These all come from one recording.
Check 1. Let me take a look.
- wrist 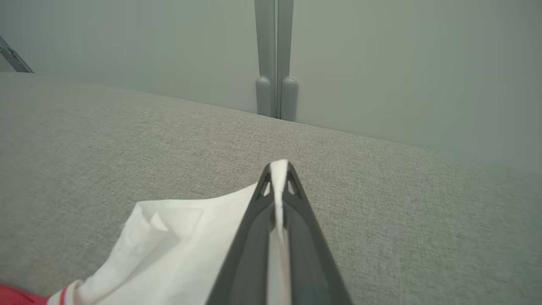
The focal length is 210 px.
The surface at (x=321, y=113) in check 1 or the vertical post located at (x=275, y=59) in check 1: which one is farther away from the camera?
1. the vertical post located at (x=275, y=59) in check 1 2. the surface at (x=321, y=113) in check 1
2
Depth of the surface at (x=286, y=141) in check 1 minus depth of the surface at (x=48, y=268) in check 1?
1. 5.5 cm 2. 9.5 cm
2
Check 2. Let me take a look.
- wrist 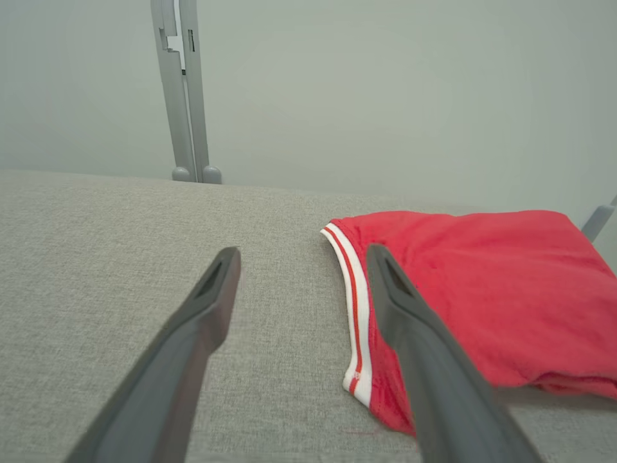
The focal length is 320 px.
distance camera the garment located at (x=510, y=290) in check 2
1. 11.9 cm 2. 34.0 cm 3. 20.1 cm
3
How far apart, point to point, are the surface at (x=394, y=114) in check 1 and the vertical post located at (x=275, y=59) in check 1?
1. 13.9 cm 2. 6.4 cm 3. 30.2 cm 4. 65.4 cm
3
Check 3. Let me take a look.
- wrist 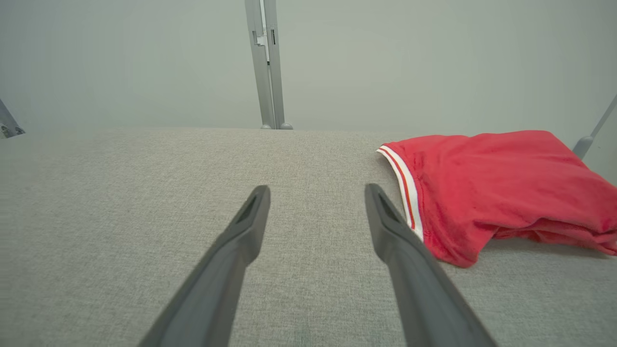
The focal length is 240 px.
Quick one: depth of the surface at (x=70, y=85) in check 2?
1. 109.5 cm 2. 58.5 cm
2
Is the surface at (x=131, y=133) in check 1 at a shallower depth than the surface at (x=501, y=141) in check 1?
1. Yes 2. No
1
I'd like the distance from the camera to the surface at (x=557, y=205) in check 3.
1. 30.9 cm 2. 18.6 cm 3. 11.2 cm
2
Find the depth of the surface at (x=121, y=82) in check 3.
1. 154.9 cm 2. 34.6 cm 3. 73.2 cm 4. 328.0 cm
3
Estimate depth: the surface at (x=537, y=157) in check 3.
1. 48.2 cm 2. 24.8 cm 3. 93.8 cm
2
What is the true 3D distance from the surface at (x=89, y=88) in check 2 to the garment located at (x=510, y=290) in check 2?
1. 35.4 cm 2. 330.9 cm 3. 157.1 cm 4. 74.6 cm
4
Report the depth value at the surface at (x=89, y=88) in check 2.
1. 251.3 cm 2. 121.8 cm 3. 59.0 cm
3
